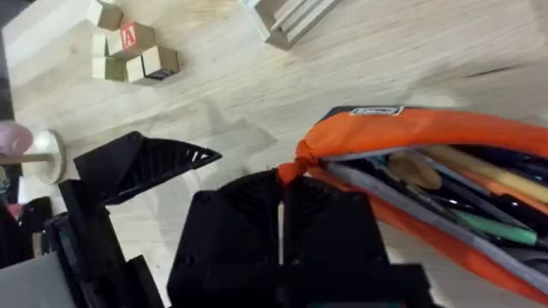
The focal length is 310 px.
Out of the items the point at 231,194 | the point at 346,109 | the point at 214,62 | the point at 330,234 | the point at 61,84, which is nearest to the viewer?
the point at 330,234

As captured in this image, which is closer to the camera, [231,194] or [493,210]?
[231,194]

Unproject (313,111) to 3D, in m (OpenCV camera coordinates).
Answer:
(0.036, -0.038, 0.316)

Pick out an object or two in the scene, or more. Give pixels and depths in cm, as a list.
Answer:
- bag [428,136]: 19.1 cm

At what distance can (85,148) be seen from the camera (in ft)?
1.718

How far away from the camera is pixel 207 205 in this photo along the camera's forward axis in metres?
0.139

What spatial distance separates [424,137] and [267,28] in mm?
174

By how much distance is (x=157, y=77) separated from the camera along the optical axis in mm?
409

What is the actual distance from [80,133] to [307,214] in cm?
51.9

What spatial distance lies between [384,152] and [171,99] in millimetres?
309

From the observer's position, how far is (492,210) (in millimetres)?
221

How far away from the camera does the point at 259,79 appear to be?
0.347m

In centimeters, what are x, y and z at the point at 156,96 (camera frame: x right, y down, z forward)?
(-16.7, -7.3, 43.1)

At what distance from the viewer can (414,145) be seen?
194mm

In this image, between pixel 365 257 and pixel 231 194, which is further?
pixel 231 194

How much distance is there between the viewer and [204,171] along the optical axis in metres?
0.395

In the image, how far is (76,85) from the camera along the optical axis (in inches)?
20.68

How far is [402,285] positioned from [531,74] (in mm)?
222
